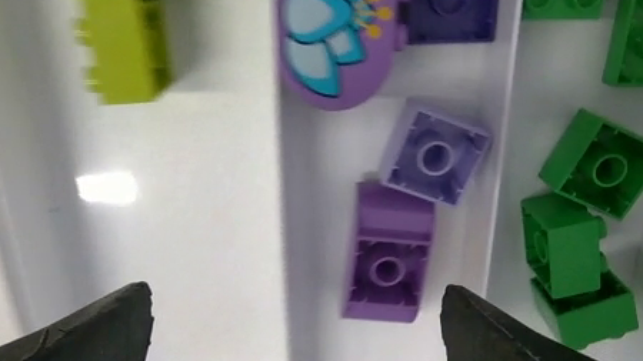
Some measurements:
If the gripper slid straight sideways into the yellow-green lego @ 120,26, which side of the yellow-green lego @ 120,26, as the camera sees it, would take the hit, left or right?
Right

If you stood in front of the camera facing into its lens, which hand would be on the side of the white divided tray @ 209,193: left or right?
Right

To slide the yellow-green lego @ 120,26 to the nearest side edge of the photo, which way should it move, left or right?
Left

